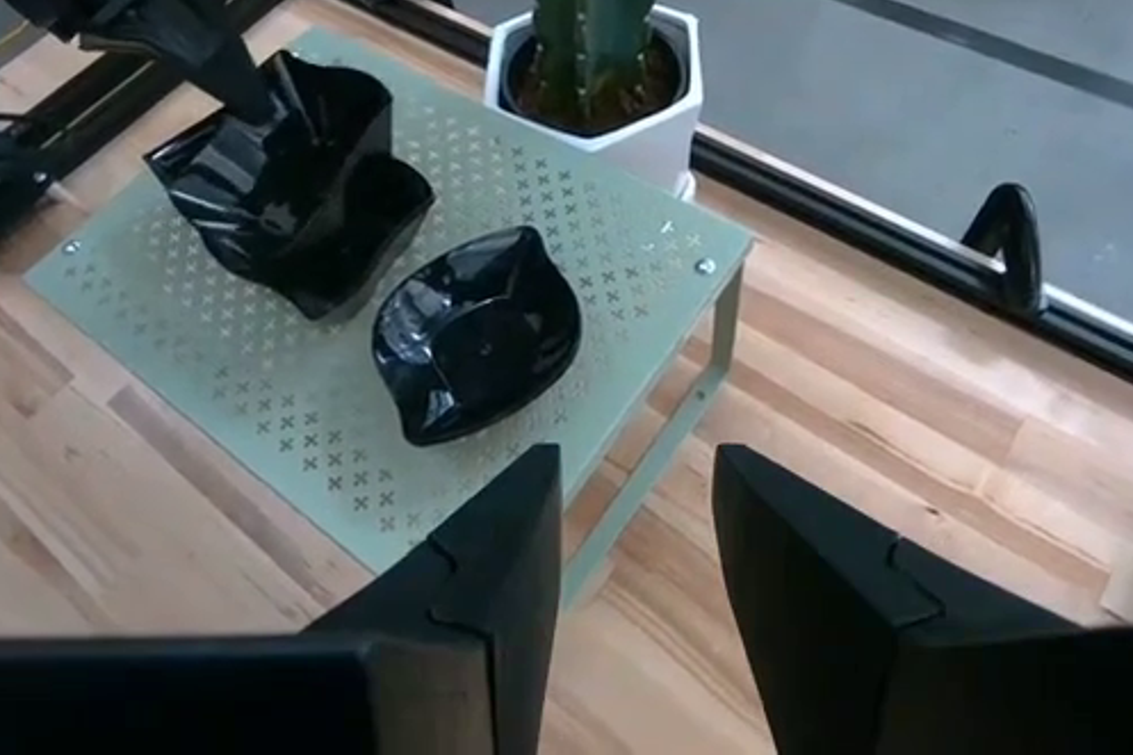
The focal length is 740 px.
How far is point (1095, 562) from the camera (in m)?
0.414
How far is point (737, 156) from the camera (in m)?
0.555
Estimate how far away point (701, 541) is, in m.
0.443
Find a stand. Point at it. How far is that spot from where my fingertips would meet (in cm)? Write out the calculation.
Where the fingertips would meet: at (647, 469), depth ≈ 10.9 cm
Stand: at (178, 311), depth ≈ 37.5 cm
Ahead = object depth - fingertip depth = 37.5 - 10.9 = 26.6 cm
Right of the fingertips ≈ -21.3 cm
Down from the fingertips ≈ -3.5 cm
Distance = sqrt(ahead^2 + right^2 + down^2) = sqrt(26.6^2 + (-21.3)^2 + (-3.5)^2) = 34.3 cm
